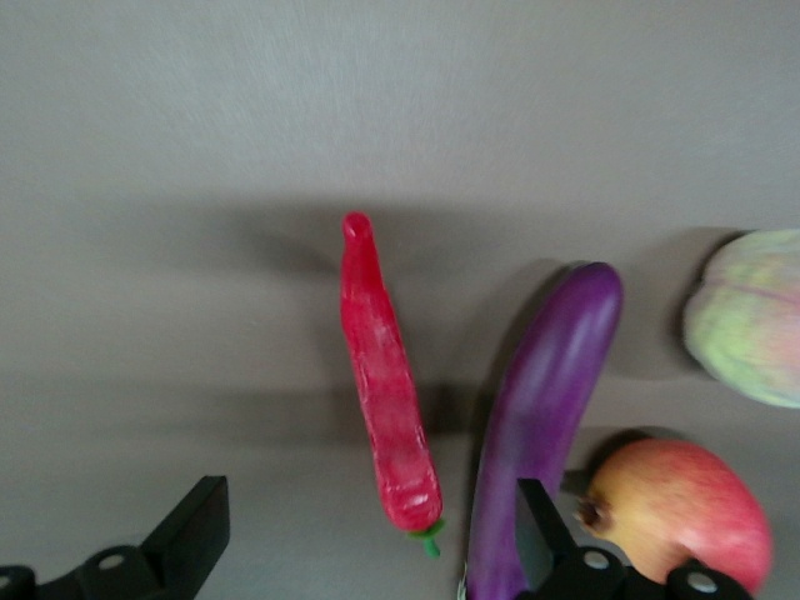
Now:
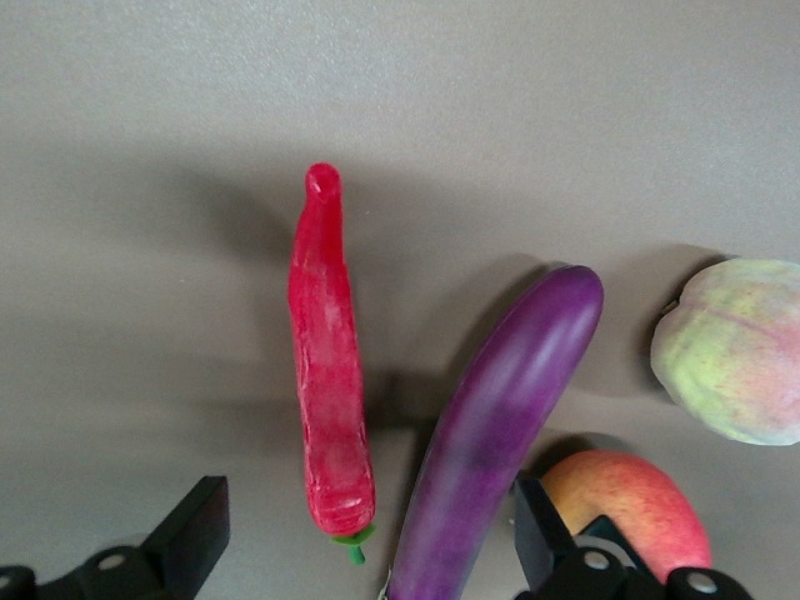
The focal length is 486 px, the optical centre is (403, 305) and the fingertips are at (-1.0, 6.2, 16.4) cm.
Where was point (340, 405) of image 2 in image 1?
[399, 413]
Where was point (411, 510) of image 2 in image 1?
[476, 504]
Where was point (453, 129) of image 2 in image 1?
[463, 161]
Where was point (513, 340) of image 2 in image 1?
[544, 337]
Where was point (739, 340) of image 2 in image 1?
[760, 310]
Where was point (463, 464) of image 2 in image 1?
[515, 456]
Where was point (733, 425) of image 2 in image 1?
[768, 391]
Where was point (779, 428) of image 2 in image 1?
out of view
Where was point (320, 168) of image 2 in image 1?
[353, 217]
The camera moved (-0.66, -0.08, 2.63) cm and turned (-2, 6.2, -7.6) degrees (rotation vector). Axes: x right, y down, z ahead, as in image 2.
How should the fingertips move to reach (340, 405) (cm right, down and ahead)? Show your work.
In image 1: (399, 413)
Lens distortion: small
Corrected for the turn = (399, 413) rotated by (2, -6.2, 7.6) degrees = (333, 391)
Shift in y = 391 − 405 = -14 px
Pixels from centre = 391 − 305 = 86 px
Depth = (focal length × move down − pixels from centre × move ahead) / shift = (486 × (-0.08) − 86 × 2.63) / (-14) = (-38.88 − 226.18) / (-14) = -265.06 / (-14) = 18.9 cm
Right of the camera = (x − centre x) × depth / focal length = (340 − 403) × 18.9 / 486 = -2.4 cm
Down from the camera = (y − centre y) × depth / focal length = (405 − 305) × 18.9 / 486 = 3.9 cm
From the fingertips = (right, down, depth) − fingertips = (-2.4, 3.9, 18.9) − (-1.0, 6.2, 16.4) = (-1.4, -2.3, 2.5) cm
Is that point where the fingertips would close? no
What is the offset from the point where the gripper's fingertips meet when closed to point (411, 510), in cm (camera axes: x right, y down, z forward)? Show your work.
In image 1: (476, 504)
Lens distortion: small
Corrected for the turn = (476, 504) rotated by (2, -6.2, 7.6) degrees = (397, 487)
Shift in y = 487 − 510 = -23 px
Pixels from centre = 487 − 305 = 182 px
Depth = (focal length × move down − pixels from centre × move ahead) / shift = (486 × (-0.08) − 182 × 2.63) / (-23) = (-38.88 − 478.66) / (-23) = -517.54 / (-23) = 22.5 cm
Right of the camera = (x − centre x) × depth / focal length = (411 − 403) × 22.5 / 486 = 0.4 cm
Down from the camera = (y − centre y) × depth / focal length = (510 − 305) × 22.5 / 486 = 9.5 cm
From the fingertips = (right, down, depth) − fingertips = (0.4, 9.5, 22.5) − (-1.0, 6.2, 16.4) = (1.4, 3.3, 6.1) cm
Is that point where the fingertips would close? no
